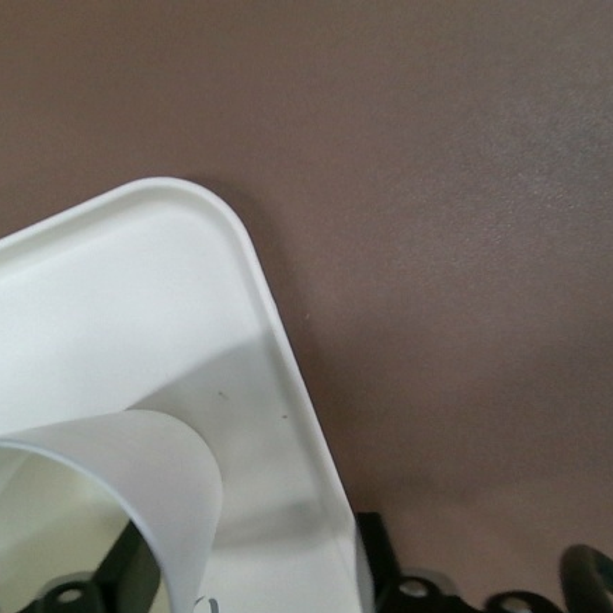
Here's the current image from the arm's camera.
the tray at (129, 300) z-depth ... 195 mm
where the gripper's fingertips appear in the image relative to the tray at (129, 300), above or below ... Below
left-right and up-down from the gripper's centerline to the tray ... Left: 47 mm, then up: 69 mm
